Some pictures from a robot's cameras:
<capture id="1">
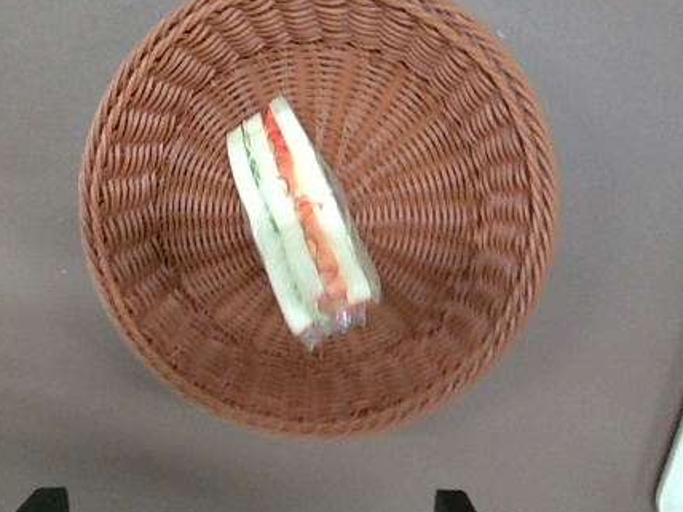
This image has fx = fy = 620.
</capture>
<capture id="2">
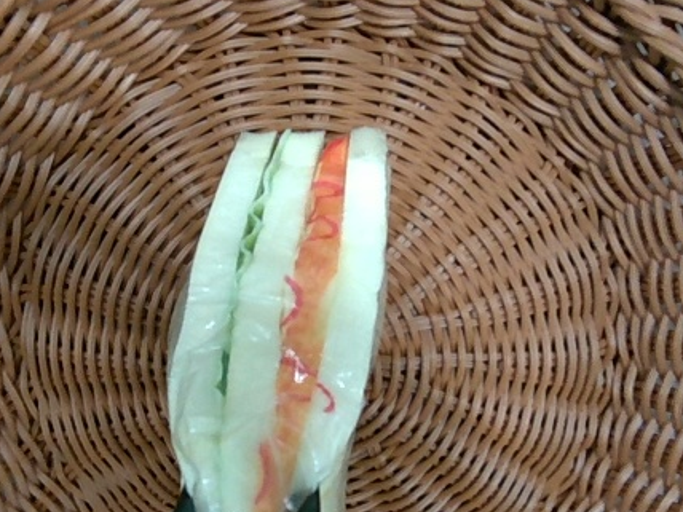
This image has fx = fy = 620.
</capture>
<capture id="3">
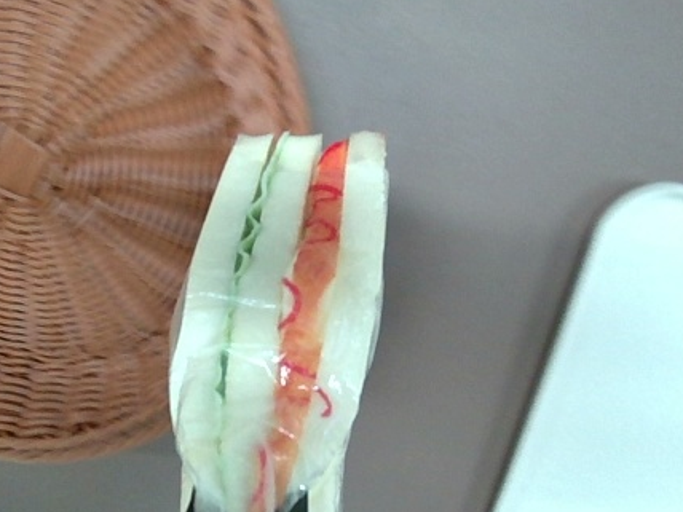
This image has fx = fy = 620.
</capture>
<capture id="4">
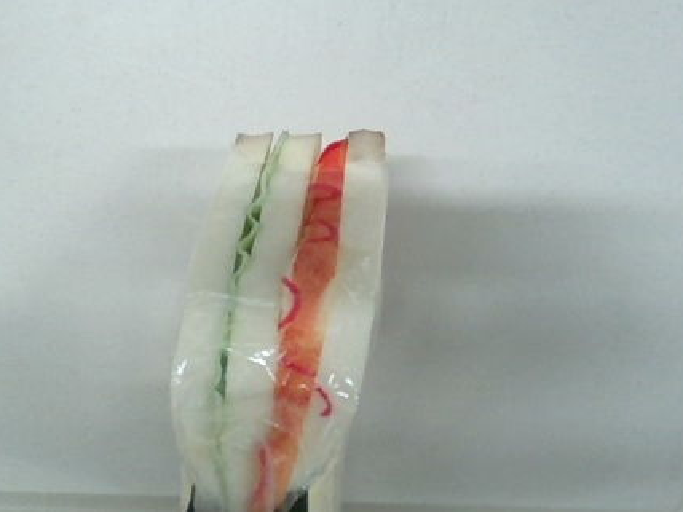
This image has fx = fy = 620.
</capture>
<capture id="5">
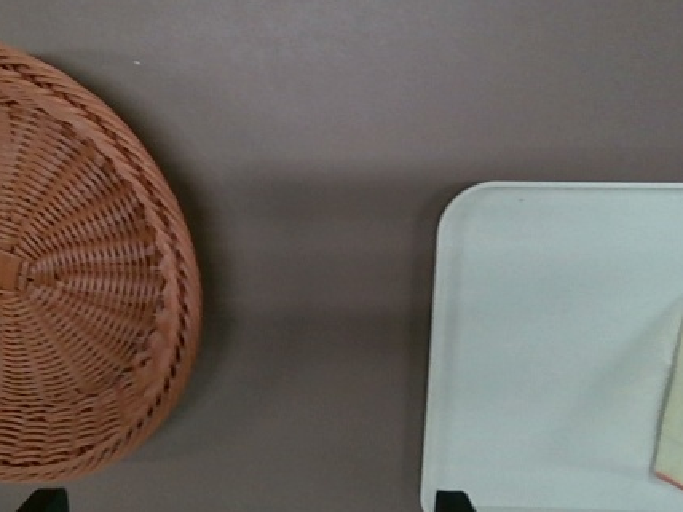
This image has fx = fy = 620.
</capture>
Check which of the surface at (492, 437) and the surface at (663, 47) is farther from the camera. surface at (492, 437)
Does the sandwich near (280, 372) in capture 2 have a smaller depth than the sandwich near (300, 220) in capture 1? yes
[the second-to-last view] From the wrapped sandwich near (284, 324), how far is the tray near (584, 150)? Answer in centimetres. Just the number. 16.1
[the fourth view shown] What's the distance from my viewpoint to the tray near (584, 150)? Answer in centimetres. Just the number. 25.0
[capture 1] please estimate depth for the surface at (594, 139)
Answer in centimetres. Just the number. 42.9
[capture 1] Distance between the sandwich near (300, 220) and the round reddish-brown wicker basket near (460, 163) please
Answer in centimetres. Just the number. 13.3
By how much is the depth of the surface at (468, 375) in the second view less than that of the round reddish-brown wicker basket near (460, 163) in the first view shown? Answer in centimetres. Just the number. 19.4
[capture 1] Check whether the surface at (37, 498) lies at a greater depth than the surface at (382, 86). no
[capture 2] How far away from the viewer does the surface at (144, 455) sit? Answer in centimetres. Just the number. 22.3
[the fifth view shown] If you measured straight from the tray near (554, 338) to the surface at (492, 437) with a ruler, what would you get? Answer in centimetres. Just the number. 8.6
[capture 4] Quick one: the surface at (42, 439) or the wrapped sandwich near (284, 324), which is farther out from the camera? surface at (42, 439)
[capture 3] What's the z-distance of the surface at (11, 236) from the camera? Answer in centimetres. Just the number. 31.6
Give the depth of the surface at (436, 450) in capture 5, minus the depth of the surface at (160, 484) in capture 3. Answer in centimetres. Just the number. 8.5
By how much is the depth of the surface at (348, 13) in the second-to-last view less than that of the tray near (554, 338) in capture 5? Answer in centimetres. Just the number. 19.7
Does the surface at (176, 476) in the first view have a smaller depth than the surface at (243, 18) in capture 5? no
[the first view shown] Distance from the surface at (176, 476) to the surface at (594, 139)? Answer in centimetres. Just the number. 39.7
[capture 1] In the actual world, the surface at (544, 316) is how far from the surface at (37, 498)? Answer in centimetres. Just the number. 38.7
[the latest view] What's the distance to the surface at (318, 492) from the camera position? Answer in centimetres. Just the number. 46.8
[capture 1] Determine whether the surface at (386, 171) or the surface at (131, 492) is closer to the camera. surface at (386, 171)
